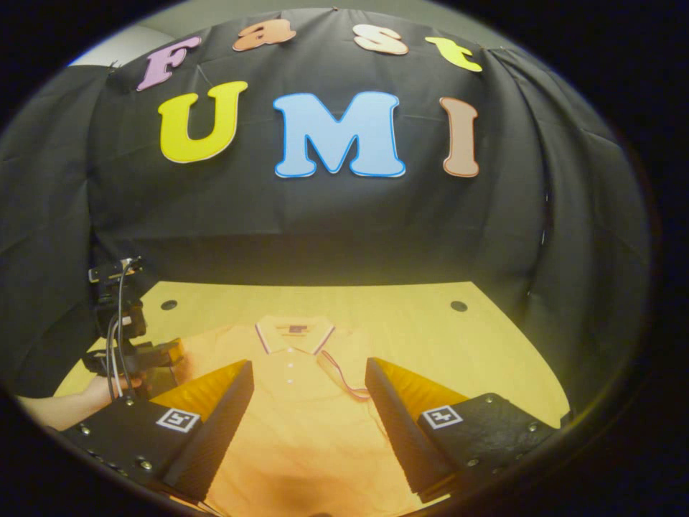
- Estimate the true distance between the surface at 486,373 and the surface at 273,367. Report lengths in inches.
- 17.4 in
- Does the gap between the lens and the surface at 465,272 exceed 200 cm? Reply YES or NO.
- NO
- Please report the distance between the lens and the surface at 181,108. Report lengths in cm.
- 42.7 cm
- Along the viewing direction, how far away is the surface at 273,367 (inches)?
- 14.7 in
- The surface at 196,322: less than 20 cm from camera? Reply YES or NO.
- NO
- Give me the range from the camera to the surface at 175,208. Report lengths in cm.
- 55.5 cm
